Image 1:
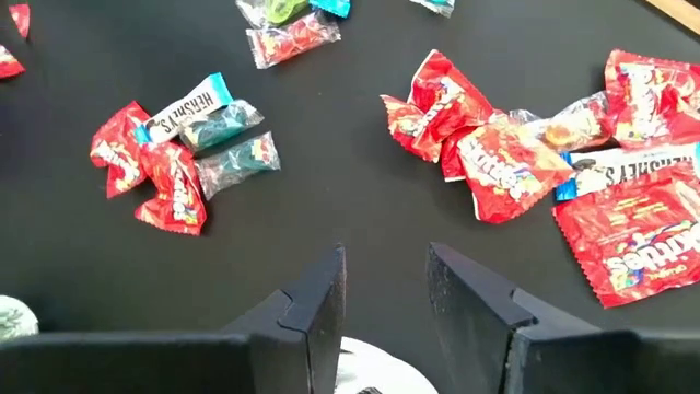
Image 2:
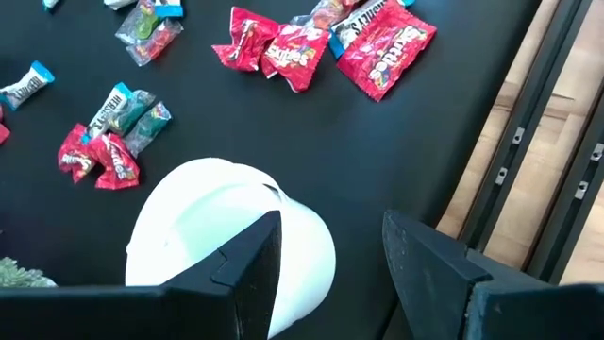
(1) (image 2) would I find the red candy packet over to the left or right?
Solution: right
